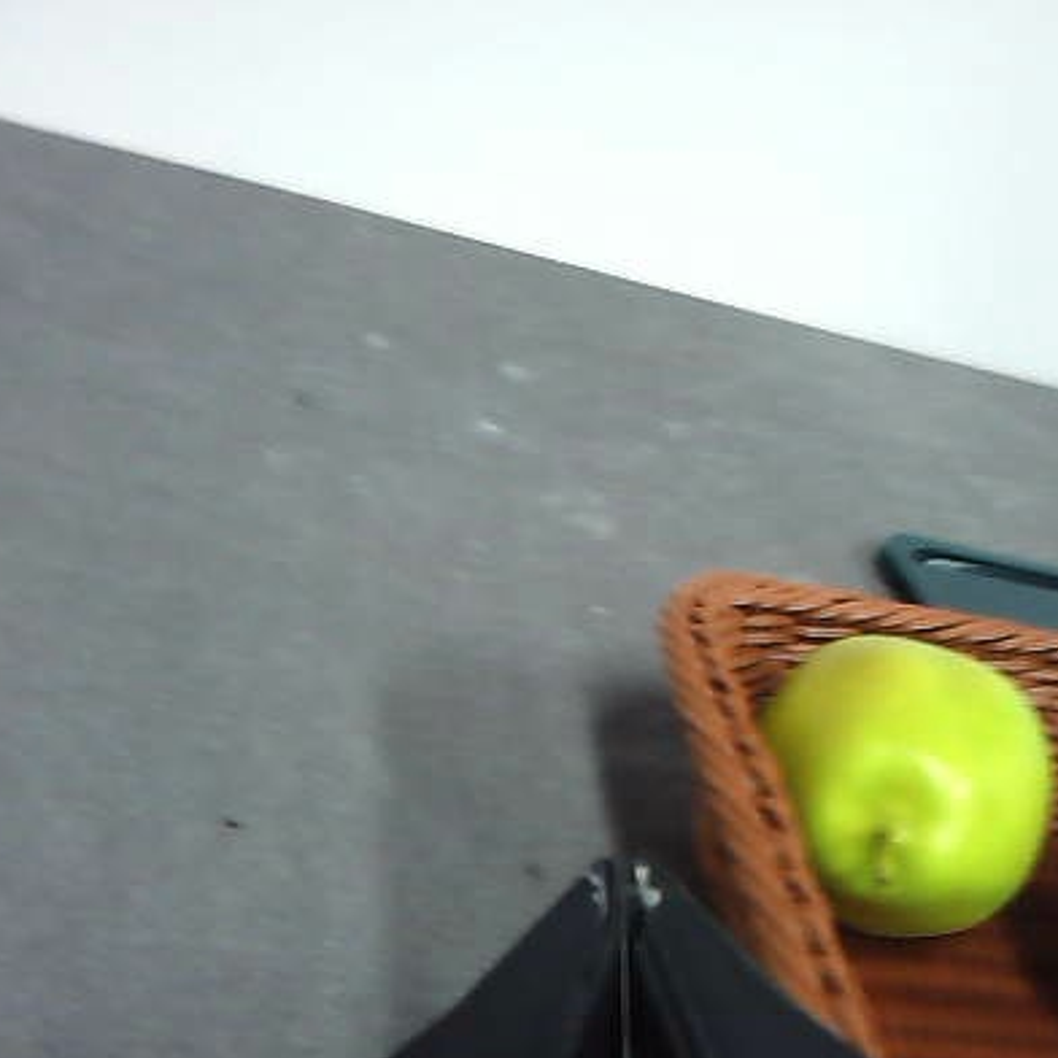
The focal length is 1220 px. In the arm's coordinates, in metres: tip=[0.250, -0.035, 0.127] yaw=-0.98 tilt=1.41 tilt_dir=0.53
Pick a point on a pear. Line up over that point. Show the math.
Pear: pixel (908, 784)
Spot straight below the gripper: below the image
Error right in the image ≈ 0.077 m
Error up in the image ≈ 0.108 m
Image right, in the arm's axes = (cos(yaw), sin(yaw)) = (cos(-0.98), sin(-0.98)) = (0.557, -0.830)
Image up, in the arm's axes = (-sin(yaw), cos(yaw)) = (0.830, 0.557)
Move = error right · image right + error up · image up = 0.077 · (0.557, -0.830) + 0.108 · (0.830, 0.557) = (0.133, -0.004) m
Target = tip + move = (0.250, -0.035) + (0.133, -0.004) = (0.383, -0.039) m
Distance to move = √(0.133² + (-0.004)²) = 0.133 m
Lined up to begin with (within 0.02 m)? 0.133 ≥ 0.02, so no
